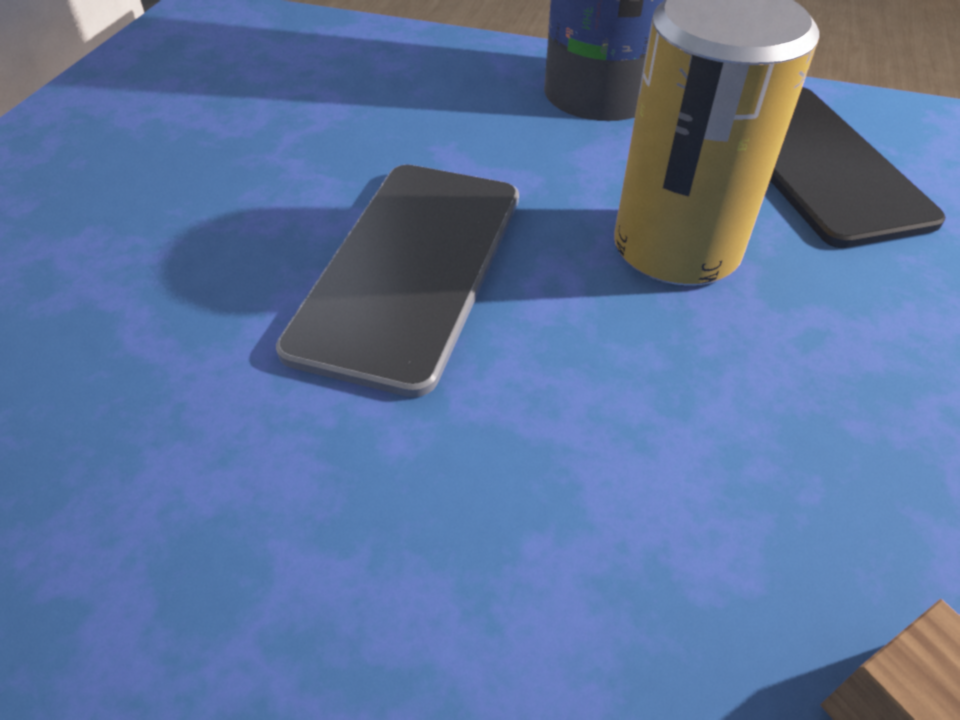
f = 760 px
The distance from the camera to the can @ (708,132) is 0.310m.
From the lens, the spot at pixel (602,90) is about 0.463m away.
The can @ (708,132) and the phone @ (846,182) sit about 0.158m from each other.
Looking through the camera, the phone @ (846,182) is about 0.422m away.
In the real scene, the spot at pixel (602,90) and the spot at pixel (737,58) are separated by 0.186m, point to point.
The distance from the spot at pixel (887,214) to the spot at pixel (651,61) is 0.177m.
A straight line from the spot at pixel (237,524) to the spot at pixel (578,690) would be 0.138m long.
